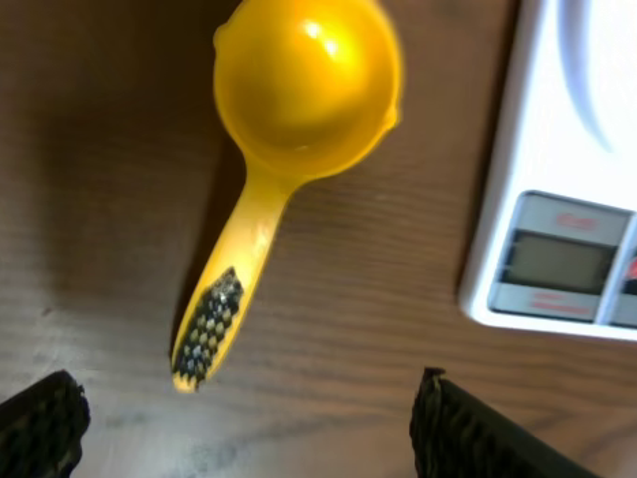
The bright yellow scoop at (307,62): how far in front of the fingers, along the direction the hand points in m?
Only counting the approach direction, the bright yellow scoop at (307,62) is forward of the fingertip plane by 0.115 metres.
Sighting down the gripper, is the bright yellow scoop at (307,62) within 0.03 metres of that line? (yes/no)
no
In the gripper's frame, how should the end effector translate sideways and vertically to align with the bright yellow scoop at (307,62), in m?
The in-plane displacement from the gripper axis to the bright yellow scoop at (307,62) amounts to 0.021 metres to the right and 0.061 metres up.
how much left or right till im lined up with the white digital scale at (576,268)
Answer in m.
The lateral move that lines the hand up with the white digital scale is 0.149 metres to the right.
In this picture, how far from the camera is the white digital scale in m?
Looking through the camera, the white digital scale is about 0.203 metres away.
